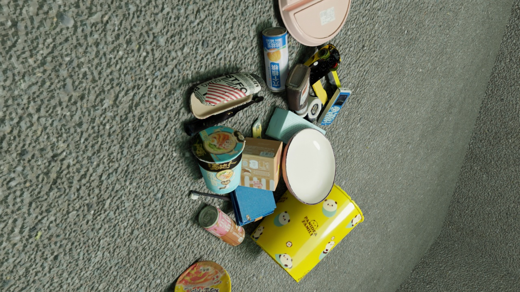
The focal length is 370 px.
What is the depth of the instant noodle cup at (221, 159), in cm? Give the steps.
Opposite edges: (218, 125), (218, 193)
True size across the line of sight: about 14.6 cm
Size in pixels = 193 - 125 = 68 px
Depth = focal length * true size / size in pixels = 370 * 14.6 / 68 = 79.4 cm
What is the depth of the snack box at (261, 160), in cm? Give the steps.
Opposite edges: (264, 138), (258, 188)
True size across the line of sight: about 11.8 cm
Size in pixels = sqrt((264 - 258)^2 + (188 - 138)^2) = 50 px
Depth = focal length * true size / size in pixels = 370 * 11.8 / 50 = 87.3 cm
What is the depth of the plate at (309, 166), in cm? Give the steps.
Opposite edges: (308, 128), (308, 204)
True size across the line of sight: about 19.3 cm
Size in pixels = 204 - 128 = 76 px
Depth = focal length * true size / size in pixels = 370 * 19.3 / 76 = 94.0 cm
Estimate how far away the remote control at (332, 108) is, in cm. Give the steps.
Opposite edges: (345, 88), (321, 125)
True size across the line of sight: about 12.7 cm
Size in pixels = sqrt((345 - 321)^2 + (125 - 88)^2) = 44 px
Depth = focal length * true size / size in pixels = 370 * 12.7 / 44 = 106.8 cm
